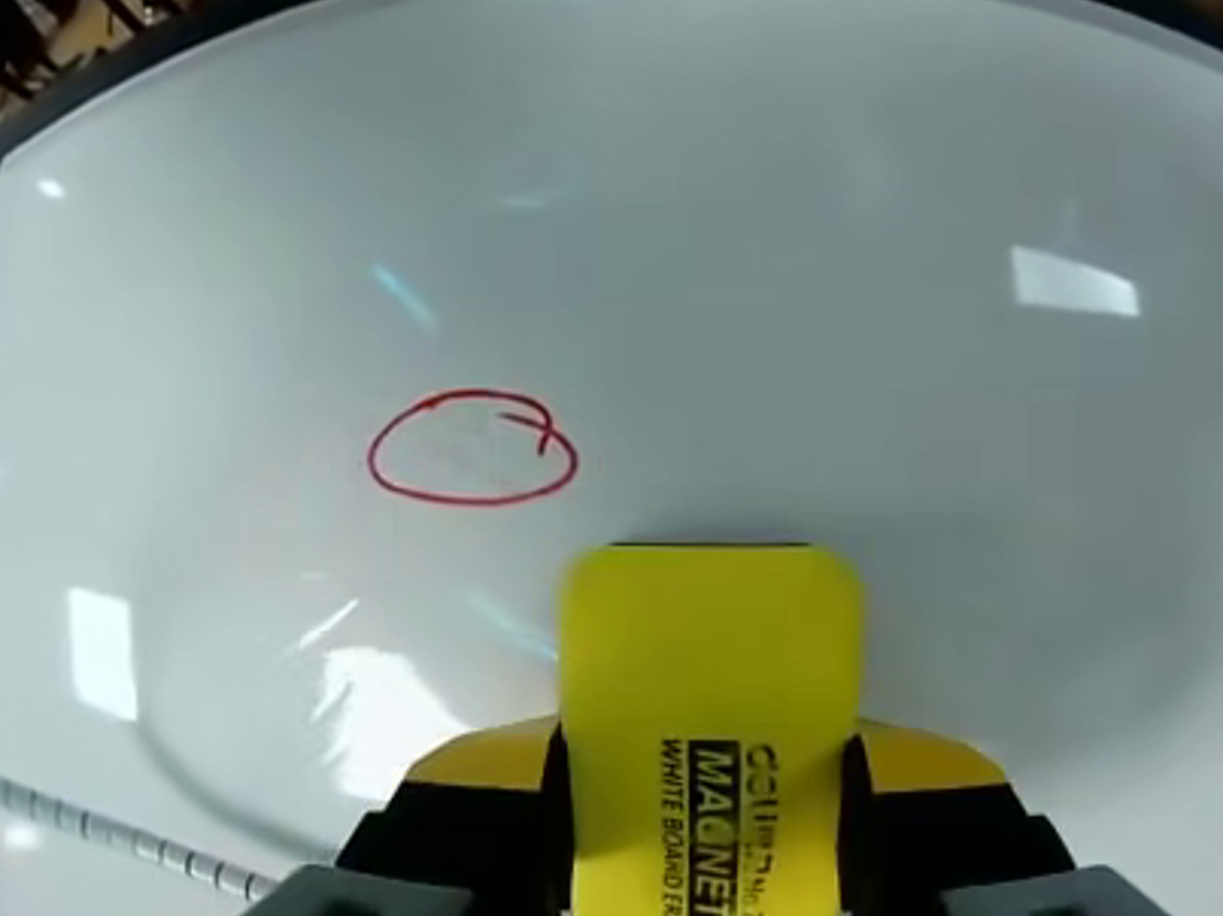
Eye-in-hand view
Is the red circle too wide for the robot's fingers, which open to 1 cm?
yep
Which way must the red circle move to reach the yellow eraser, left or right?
right
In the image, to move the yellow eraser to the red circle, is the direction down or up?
up
